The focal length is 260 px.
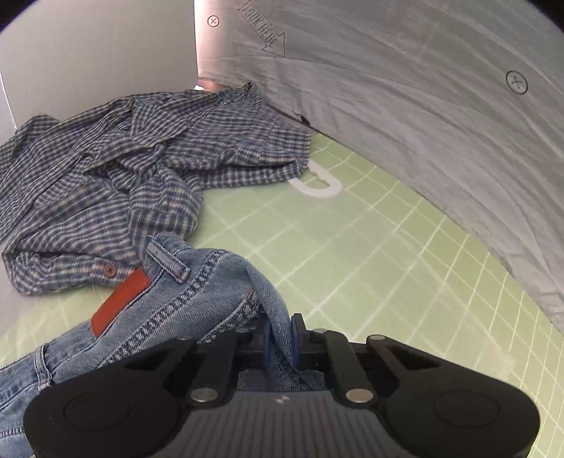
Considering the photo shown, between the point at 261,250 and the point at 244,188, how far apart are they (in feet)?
0.29

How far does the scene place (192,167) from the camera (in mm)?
270

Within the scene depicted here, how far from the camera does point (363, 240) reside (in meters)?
0.26

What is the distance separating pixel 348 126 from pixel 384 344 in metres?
0.36

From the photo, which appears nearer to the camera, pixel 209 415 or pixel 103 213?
pixel 209 415

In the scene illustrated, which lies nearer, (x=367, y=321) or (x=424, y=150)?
(x=367, y=321)

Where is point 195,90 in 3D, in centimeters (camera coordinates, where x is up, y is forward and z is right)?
(31.7, 40.4, -16.2)

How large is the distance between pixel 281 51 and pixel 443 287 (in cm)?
44.3

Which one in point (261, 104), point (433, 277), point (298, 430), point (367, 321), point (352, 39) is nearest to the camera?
point (298, 430)

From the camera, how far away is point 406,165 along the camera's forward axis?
0.32 meters

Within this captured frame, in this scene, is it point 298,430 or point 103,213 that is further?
point 103,213

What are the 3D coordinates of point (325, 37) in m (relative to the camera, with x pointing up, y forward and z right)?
(0.339, 0.293, 0.068)

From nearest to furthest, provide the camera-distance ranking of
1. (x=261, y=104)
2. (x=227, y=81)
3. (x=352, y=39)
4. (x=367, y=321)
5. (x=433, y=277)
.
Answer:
(x=367, y=321) → (x=433, y=277) → (x=352, y=39) → (x=261, y=104) → (x=227, y=81)

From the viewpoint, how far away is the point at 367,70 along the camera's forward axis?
0.961 ft

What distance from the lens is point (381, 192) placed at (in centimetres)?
30.6

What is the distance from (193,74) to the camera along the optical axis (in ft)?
1.43

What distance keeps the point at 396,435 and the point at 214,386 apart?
0.157ft

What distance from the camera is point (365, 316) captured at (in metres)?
0.21

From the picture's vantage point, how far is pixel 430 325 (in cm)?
20.9

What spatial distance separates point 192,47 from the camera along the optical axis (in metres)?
0.38

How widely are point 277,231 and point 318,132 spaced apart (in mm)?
229

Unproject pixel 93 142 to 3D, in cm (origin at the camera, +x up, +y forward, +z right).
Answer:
(18.7, 31.6, -30.2)

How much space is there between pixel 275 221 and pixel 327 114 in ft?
0.76
